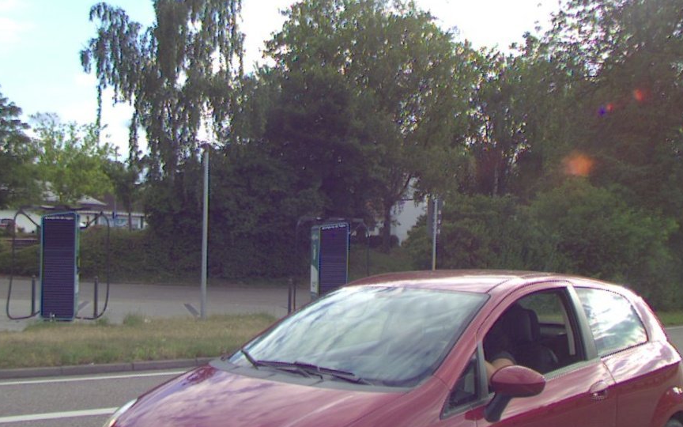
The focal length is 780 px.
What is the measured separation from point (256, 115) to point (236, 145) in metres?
1.58

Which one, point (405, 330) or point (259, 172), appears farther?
point (259, 172)

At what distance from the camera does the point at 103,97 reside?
111 feet

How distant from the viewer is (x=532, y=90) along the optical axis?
35.3 metres

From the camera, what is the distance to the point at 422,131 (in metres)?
46.4

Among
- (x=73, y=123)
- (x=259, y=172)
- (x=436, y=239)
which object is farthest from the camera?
(x=73, y=123)

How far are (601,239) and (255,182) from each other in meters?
15.3

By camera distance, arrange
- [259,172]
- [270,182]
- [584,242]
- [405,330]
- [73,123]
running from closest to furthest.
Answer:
[405,330] → [584,242] → [270,182] → [259,172] → [73,123]

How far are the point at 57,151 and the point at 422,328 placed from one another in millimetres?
68229

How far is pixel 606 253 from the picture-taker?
2753cm

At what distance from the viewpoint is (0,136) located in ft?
143

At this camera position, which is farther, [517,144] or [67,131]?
[67,131]

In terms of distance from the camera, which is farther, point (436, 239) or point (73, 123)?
point (73, 123)

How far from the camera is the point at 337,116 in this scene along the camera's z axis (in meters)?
37.0

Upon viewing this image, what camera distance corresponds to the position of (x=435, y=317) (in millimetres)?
5029

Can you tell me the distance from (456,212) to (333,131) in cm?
1320

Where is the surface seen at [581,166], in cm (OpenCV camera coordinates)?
(1028, -190, 3577)

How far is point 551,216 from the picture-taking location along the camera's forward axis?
29209 mm

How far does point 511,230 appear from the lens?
25159mm

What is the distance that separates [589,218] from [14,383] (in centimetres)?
2303

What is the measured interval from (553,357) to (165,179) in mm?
30796

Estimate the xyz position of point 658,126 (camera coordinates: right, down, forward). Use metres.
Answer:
(12.22, -3.20, 32.52)

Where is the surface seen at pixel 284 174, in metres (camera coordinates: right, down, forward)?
(-2.64, -1.69, 35.88)
